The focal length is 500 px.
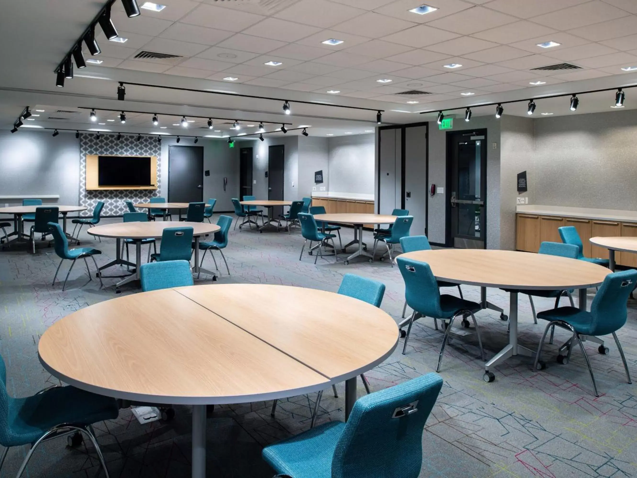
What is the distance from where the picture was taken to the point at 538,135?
35.2 feet

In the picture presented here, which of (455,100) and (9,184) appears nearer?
(455,100)

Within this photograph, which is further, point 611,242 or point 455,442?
point 611,242

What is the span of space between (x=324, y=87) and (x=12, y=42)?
4.34 meters

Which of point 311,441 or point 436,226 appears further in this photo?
point 436,226

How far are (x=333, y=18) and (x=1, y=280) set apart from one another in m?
6.00

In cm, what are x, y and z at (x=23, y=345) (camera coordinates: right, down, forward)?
(-266, 96, 447)

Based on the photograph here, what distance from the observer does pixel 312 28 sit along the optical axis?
4.78 meters

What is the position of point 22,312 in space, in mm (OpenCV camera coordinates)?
(-3299, 821, 5517)

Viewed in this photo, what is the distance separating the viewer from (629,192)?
9274mm

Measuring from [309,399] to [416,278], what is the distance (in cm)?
129

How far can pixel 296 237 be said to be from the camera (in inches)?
509

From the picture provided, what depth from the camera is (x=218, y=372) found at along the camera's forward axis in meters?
1.98

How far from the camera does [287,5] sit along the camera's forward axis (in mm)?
4144

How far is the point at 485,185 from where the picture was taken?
10458 millimetres

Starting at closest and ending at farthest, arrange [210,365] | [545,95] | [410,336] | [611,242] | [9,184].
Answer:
1. [210,365]
2. [410,336]
3. [611,242]
4. [545,95]
5. [9,184]

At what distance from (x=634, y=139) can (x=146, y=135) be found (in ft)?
48.0

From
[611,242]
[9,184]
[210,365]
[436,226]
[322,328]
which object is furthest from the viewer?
[9,184]

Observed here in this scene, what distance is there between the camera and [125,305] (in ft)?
9.82

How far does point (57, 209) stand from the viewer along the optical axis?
961 centimetres

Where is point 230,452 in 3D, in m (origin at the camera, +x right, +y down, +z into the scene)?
(-0.50, 1.21, 2.82)

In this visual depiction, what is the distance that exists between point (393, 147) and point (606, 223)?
5.16 metres

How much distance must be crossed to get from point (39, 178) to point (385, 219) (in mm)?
12471
